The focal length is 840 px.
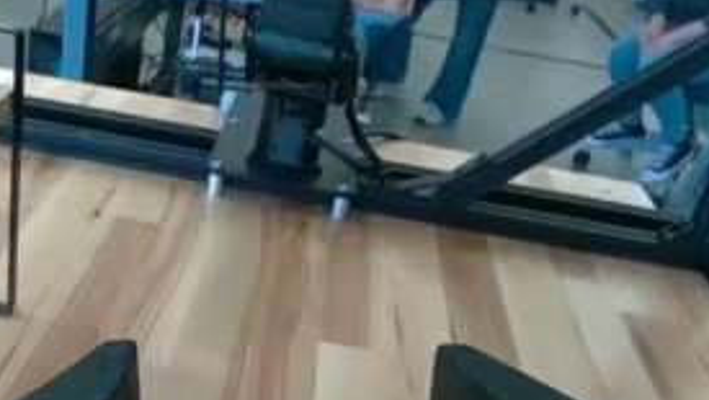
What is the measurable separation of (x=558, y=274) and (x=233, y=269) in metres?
0.260

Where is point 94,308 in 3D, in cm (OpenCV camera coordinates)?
(-16.5, 6.8, 50.9)

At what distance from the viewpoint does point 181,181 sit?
694 mm

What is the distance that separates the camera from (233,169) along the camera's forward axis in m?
0.690

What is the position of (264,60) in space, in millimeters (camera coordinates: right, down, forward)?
(-75, -111, 672)

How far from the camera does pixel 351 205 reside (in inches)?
27.92

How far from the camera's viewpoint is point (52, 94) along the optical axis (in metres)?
0.797

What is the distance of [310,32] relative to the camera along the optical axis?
2.168 feet

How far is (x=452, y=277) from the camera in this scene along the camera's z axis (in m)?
0.645

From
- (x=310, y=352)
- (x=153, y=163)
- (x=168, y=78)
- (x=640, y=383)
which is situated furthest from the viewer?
(x=168, y=78)

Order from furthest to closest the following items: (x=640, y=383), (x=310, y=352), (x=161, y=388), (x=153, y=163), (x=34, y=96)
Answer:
(x=34, y=96) > (x=153, y=163) > (x=640, y=383) > (x=310, y=352) > (x=161, y=388)

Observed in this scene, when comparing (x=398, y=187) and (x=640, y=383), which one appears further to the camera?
(x=398, y=187)

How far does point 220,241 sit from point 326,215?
106 mm

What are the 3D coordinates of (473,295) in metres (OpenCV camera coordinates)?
(0.083, 0.070, 0.627)

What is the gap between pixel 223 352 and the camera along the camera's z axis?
0.501m

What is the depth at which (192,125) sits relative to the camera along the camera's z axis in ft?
2.515

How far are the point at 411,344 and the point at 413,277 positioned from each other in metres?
0.090

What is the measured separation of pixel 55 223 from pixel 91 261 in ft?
0.195

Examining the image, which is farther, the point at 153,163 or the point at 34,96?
the point at 34,96

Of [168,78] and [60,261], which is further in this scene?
[168,78]

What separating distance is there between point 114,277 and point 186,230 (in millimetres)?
88

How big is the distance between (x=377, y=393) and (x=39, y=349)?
0.201 meters

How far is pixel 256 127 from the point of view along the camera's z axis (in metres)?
0.758
